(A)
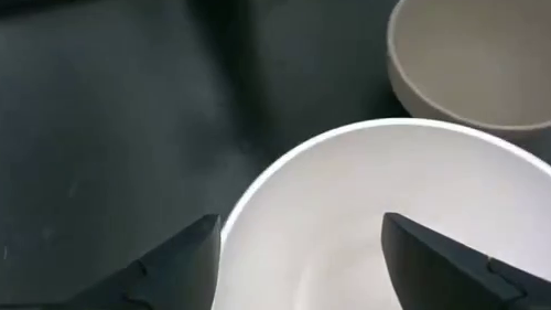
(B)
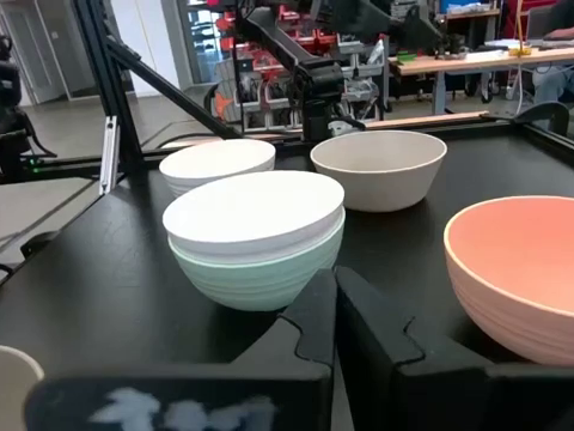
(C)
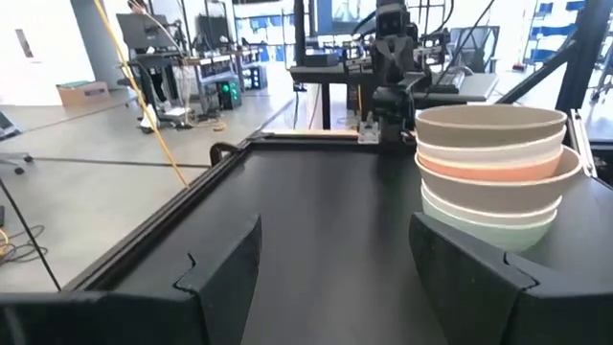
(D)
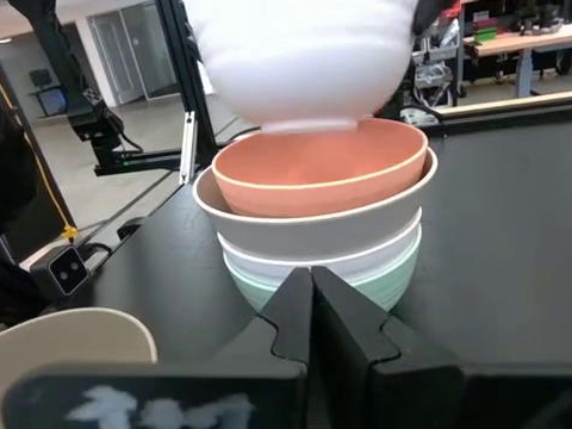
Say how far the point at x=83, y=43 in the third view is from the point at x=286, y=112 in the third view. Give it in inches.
Approximately 166.3 inches.
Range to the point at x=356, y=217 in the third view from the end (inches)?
Approximately 18.3 inches.
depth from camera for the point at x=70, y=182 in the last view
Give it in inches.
Approximately 155.1 inches.
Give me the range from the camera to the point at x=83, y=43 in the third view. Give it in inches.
Approximately 216.9 inches.
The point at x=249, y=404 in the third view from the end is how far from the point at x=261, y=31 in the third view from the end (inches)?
Approximately 31.1 inches.
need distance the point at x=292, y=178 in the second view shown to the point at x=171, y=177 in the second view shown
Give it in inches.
Approximately 6.5 inches.
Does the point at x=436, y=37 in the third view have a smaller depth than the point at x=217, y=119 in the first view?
Nope.
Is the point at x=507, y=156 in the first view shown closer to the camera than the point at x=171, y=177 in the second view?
Yep.
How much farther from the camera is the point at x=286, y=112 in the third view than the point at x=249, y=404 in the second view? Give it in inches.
166.2 inches.
